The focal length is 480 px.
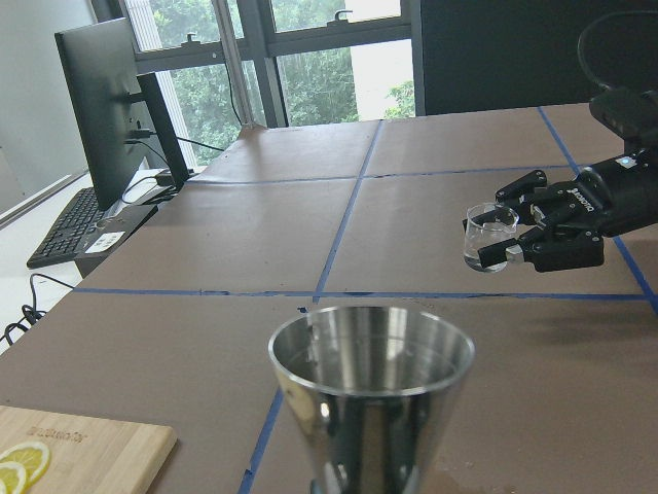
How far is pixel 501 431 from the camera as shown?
42.6 centimetres

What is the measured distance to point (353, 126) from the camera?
1.298 metres

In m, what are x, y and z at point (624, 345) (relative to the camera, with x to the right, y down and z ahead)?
(0.304, 0.098, 0.491)

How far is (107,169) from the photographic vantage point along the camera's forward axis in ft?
3.055

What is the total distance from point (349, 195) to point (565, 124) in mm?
548

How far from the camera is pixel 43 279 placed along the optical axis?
100.6cm

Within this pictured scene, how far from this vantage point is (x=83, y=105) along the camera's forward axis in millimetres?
843

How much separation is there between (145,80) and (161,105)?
0.061 metres

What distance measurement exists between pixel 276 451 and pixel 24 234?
111.0 cm

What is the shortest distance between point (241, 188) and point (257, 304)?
433mm

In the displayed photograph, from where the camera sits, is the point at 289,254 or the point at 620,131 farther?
the point at 289,254

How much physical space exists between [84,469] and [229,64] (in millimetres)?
1104

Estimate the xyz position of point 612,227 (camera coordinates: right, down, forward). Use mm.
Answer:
(265, -20, 448)

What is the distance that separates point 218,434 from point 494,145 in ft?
2.723

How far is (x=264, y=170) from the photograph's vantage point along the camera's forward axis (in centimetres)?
109.8

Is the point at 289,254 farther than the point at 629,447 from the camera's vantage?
Yes

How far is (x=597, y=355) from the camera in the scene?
19.12 inches

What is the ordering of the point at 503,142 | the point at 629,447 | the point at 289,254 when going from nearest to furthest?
1. the point at 629,447
2. the point at 289,254
3. the point at 503,142

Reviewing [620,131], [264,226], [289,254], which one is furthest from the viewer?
[264,226]

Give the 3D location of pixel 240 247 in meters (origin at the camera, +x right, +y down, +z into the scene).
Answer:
(-0.148, -0.004, 0.793)

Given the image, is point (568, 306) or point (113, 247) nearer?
point (568, 306)

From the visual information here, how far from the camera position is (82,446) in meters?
0.455

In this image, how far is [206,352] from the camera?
576 mm
